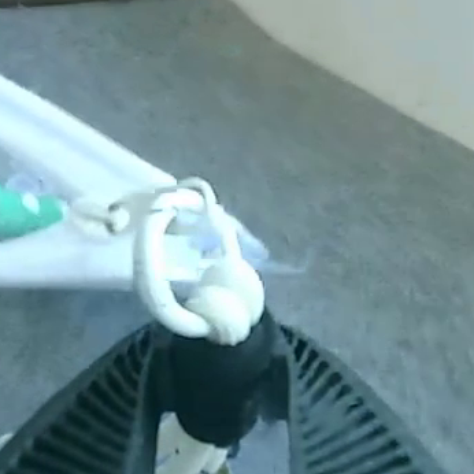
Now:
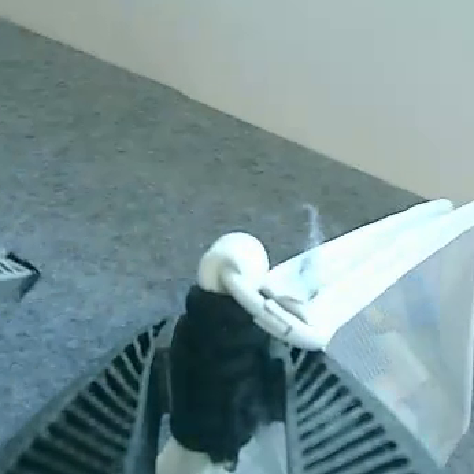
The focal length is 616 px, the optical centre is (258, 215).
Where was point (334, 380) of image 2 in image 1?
on the gripper
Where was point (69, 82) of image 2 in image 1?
[351, 126]
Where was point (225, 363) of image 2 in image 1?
moved
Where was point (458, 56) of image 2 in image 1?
out of view
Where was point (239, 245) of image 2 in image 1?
moved
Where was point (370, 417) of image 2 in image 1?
on the gripper
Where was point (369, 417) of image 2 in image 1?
on the gripper
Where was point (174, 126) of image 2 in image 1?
out of view
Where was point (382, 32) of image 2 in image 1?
out of view
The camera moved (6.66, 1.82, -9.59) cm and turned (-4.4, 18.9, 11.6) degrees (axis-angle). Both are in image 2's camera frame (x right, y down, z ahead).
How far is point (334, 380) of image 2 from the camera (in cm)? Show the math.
Same point in image 1: it moves with the camera, so can't triangulate
Estimated depth: about 10.2 cm
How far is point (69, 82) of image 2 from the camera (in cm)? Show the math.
Same point in image 1: (351, 126)
Lens distortion: small
With the camera's turn undone = (351, 126) rotated by (4.4, -18.9, -11.6) degrees = (122, 79)
Shift in x = 122 - 69 = 53 px
Pixels from centre = 122 - 258 = -136 px
Depth = (focal length * move right - pixels from centre * move ahead) / shift = (616 * 6.66 - (-136) * (-9.59)) / 53 = (4102.56 - 1304.24) / 53 = 2798.32 / 53 = 52.8 cm
